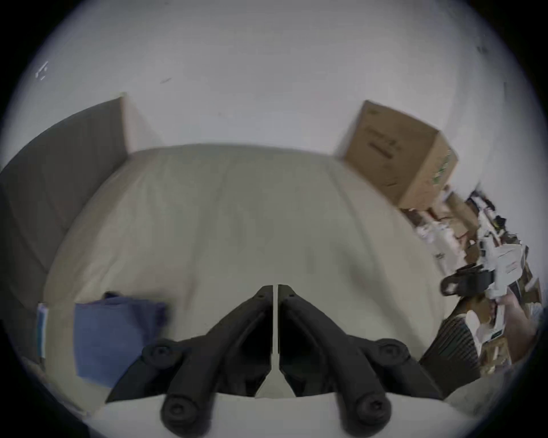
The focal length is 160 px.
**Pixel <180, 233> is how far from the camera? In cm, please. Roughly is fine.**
The camera is 36 centimetres from pixel <180, 233>.

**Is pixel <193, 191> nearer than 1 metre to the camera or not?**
Yep.

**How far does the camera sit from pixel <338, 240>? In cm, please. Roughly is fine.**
The camera is 44 centimetres from pixel <338, 240>.

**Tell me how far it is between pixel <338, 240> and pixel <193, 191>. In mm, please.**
That's roughly 470 millimetres.

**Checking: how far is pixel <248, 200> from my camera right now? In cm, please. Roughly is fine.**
Maybe 50 centimetres.

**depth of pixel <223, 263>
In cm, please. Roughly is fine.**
The camera is 33 centimetres from pixel <223, 263>.

